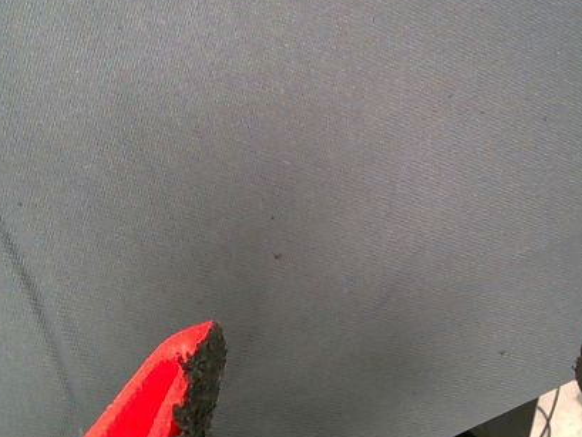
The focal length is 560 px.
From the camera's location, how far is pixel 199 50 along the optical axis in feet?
0.525

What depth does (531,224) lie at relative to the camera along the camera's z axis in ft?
0.623

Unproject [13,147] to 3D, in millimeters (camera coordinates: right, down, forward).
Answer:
(-74, -19, 156)

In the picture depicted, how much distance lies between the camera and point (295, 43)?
0.165m

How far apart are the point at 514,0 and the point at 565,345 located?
0.127m

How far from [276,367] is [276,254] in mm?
38

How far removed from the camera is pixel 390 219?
7.07 inches

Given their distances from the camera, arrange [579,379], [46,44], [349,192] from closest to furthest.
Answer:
[579,379], [46,44], [349,192]

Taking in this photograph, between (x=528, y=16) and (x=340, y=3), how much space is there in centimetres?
6.6

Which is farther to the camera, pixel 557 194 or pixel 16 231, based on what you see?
pixel 557 194

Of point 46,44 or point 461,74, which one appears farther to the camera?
point 461,74

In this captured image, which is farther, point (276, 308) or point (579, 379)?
point (276, 308)

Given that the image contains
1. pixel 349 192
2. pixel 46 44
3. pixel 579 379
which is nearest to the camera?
pixel 579 379

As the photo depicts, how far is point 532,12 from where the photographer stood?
17.7cm

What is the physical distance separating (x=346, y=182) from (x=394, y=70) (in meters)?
0.039

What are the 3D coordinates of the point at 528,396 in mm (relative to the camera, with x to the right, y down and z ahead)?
(90, 68, 201)

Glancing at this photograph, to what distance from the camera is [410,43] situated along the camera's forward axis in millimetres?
171

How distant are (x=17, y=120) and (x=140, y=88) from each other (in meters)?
0.032

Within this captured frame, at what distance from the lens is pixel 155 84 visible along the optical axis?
0.524 feet

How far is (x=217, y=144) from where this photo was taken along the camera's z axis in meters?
0.165

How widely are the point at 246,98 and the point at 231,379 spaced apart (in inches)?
3.43

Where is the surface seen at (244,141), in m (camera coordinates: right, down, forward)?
(-0.014, -0.023, 0.167)

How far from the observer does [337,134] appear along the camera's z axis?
0.172 m
